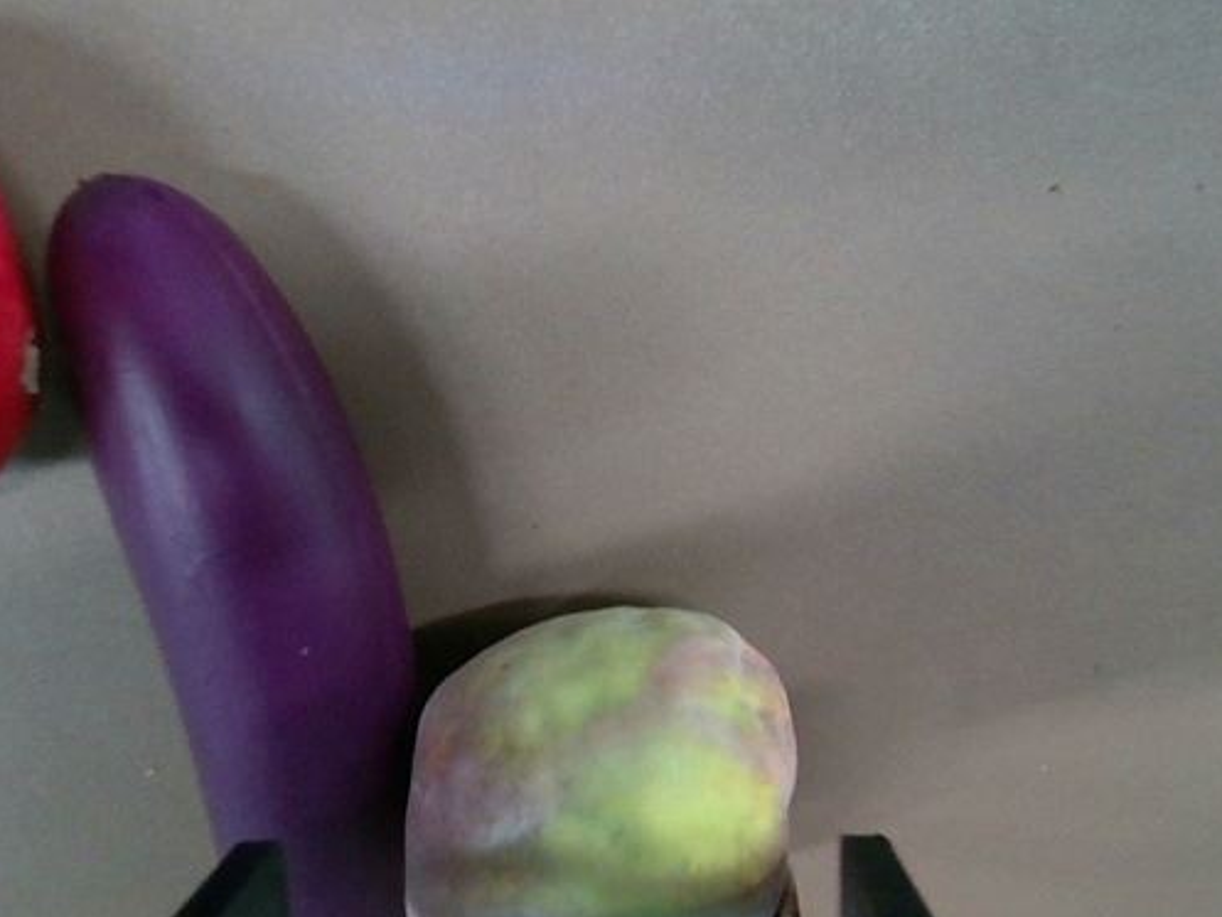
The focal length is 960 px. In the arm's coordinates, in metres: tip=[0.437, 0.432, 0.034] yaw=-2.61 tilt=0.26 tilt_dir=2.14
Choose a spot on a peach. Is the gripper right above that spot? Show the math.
Peach: at (603, 842)
Where the gripper would land: (565, 859)
Gap right in the image ≈ 0.007 m
Gap up in the image ≈ 0.020 m
Image right, in the arm's axes = (cos(yaw), sin(yaw)) = (cos(-2.61), sin(-2.61)) = (-0.862, -0.507)
Image up, in the arm's axes = (-sin(yaw), cos(yaw)) = (0.507, -0.862)
Move = gap right * image right + gap up * image up = 0.007 * (-0.862, -0.507) + 0.020 * (0.507, -0.862) = (0.004, -0.021) m
Target = tip + move = (0.437, 0.432) + (0.004, -0.021) = (0.441, 0.411) m
Distance to move = sqrt(0.004^2 + (-0.021)^2) = 0.021 m
Lined up (within 0.02 m)? 0.021 >= 0.02, so no
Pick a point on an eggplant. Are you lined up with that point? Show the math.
Eggplant: at (242, 610)
Where the gripper would land: (565, 859)
Gap right in the image ≈ -0.048 m
Gap up in the image ≈ 0.048 m
Image right, in the arm's axes = (cos(yaw), sin(yaw)) = (cos(-2.61), sin(-2.61)) = (-0.862, -0.507)
Image up, in the arm's axes = (-sin(yaw), cos(yaw)) = (0.507, -0.862)
Move = gap right * image right + gap up * image up = -0.048 * (-0.862, -0.507) + 0.048 * (0.507, -0.862) = (0.066, -0.017) m
Target = tip + move = (0.437, 0.432) + (0.066, -0.017) = (0.503, 0.415) m
Distance to move = sqrt(0.066^2 + (-0.017)^2) = 0.068 m
Lined up (within 0.02 m)? 0.068 >= 0.02, so no
